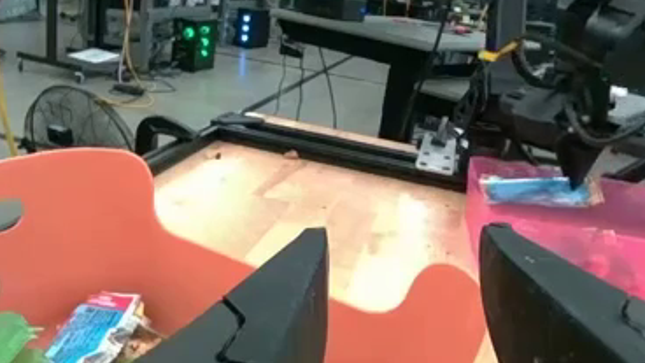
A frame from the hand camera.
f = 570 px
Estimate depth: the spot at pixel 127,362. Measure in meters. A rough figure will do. Looks like 0.35 meters.
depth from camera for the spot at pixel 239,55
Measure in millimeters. The depth is 5355 millimeters.
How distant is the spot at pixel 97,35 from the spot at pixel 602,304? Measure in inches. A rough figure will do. Approximately 192 inches.
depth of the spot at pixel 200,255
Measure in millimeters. Its depth is about 372 millimeters.
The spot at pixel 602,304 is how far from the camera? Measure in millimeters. Somewhere near 72 millimeters.
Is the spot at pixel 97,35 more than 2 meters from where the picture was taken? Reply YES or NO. YES
